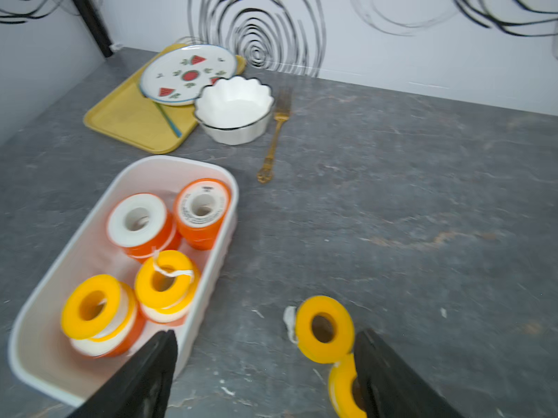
If this photo were flipped vertically, would the yellow tape spool at (x=326, y=340) appear on the right or left side of the gripper?

right

Moving straight from the camera at a steady speed, which of the yellow tape spool at (x=326, y=340) or the gold fork at (x=282, y=112) would be reached sooner?

the yellow tape spool

